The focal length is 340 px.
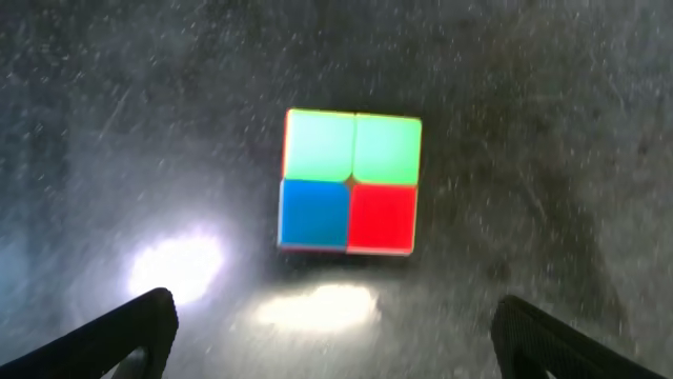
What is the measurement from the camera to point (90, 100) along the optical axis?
0.17 m

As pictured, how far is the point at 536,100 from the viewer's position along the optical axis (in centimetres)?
18.2

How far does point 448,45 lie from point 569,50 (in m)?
0.07

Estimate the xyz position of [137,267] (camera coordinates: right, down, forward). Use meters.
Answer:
(-0.103, 0.038, 0.175)

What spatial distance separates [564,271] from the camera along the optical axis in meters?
0.19

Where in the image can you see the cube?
(349, 182)

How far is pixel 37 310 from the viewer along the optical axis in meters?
0.17

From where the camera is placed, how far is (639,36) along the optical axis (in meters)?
0.18

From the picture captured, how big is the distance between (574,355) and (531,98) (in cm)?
15.6

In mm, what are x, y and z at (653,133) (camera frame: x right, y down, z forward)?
(173, -33, 185)

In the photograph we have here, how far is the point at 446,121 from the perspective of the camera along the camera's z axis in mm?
181

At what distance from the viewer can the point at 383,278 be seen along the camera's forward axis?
180 millimetres

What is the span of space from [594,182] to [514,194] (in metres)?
0.05

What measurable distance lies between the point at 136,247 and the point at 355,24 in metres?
0.16

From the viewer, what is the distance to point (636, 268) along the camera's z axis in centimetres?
18.8
